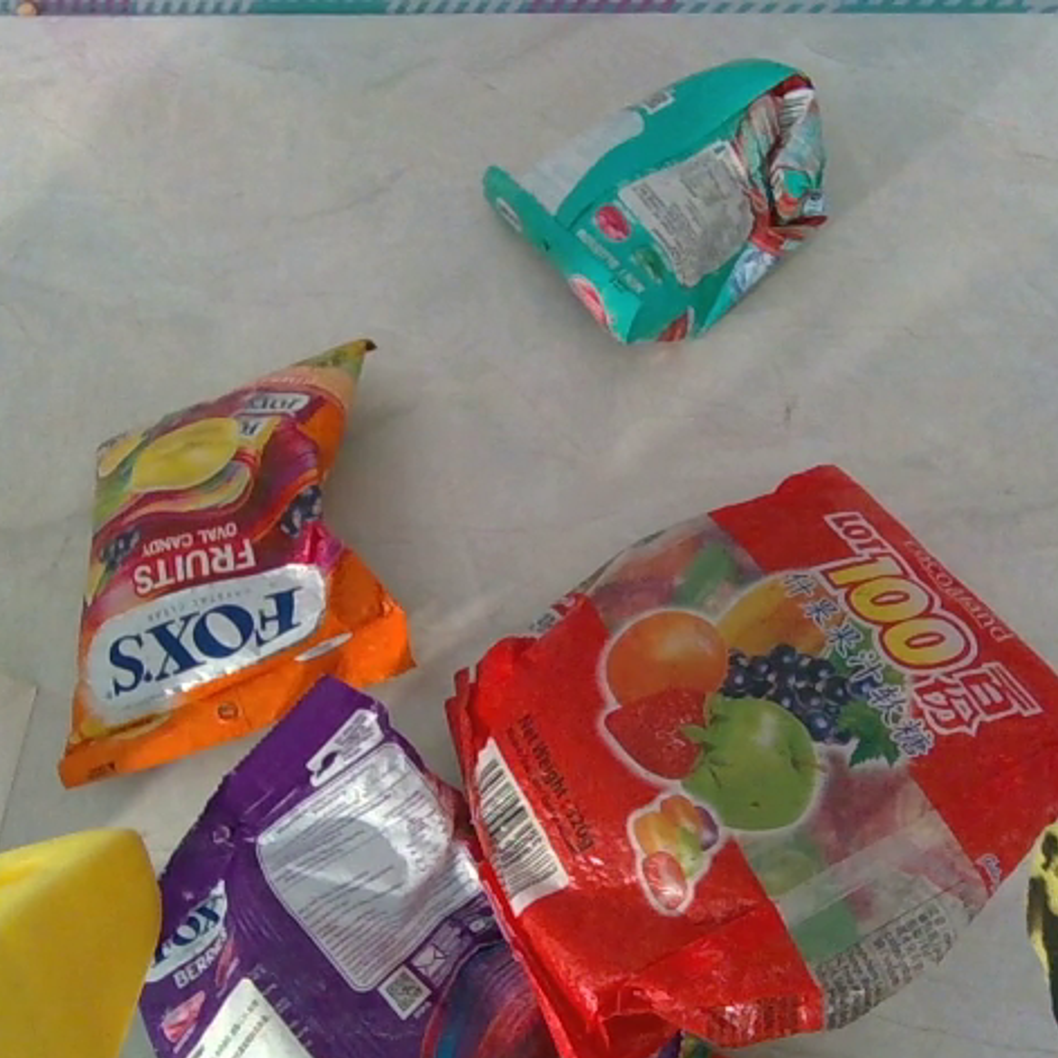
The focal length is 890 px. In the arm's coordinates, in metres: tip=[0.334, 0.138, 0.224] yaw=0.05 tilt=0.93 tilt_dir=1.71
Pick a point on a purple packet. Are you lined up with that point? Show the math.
Purple packet: pixel (329, 949)
Going straight down, the gripper lands at: (658, 934)
Offset right in the picture ~ -0.100 m
Offset up in the picture ~ -0.001 m
Picture right, in the arm's axes = (cos(yaw), sin(yaw)) = (cos(0.05), sin(0.05)) = (0.999, 0.050)
Picture up, in the arm's axes = (-sin(yaw), cos(yaw)) = (-0.050, 0.999)
Move = offset right * picture right + offset up * picture up = -0.100 * (0.999, 0.050) + (-0.001) * (-0.050, 0.999) = (-0.100, -0.006) m
New position = tip + move = (0.334, 0.138) + (-0.100, -0.006) = (0.234, 0.132) m
Distance to move = sqrt((-0.100)**2 + (-0.006)**2) = 0.100 m
Lined up (within 0.02 m)? 0.100 >= 0.02, so no
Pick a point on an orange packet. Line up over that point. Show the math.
Orange packet: pixel (223, 600)
Going straight down, the gripper lands at: (658, 934)
Offset right in the picture ~ -0.151 m
Offset up in the picture ~ 0.113 m
Picture right, in the arm's axes = (cos(yaw), sin(yaw)) = (cos(0.05), sin(0.05)) = (0.999, 0.050)
Picture up, in the arm's axes = (-sin(yaw), cos(yaw)) = (-0.050, 0.999)
Move = offset right * picture right + offset up * picture up = -0.151 * (0.999, 0.050) + 0.113 * (-0.050, 0.999) = (-0.156, 0.105) m
New position = tip + move = (0.334, 0.138) + (-0.156, 0.105) = (0.178, 0.243) m
Distance to move = sqrt((-0.156)**2 + 0.105**2) = 0.188 m
Lined up before the move (within 0.02 m)? 0.188 >= 0.02, so no
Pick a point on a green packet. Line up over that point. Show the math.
Green packet: pixel (668, 207)
Going straight down, the gripper lands at: (658, 934)
Offset right in the picture ~ 0.016 m
Offset up in the picture ~ 0.269 m
Picture right, in the arm's axes = (cos(yaw), sin(yaw)) = (cos(0.05), sin(0.05)) = (0.999, 0.050)
Picture up, in the arm's axes = (-sin(yaw), cos(yaw)) = (-0.050, 0.999)
Move = offset right * picture right + offset up * picture up = 0.016 * (0.999, 0.050) + 0.269 * (-0.050, 0.999) = (0.003, 0.270) m
New position = tip + move = (0.334, 0.138) + (0.003, 0.270) = (0.337, 0.408) m
Distance to move = sqrt(0.003**2 + 0.270**2) = 0.270 m
Lined up before the move (within 0.02 m)? 0.270 >= 0.02, so no
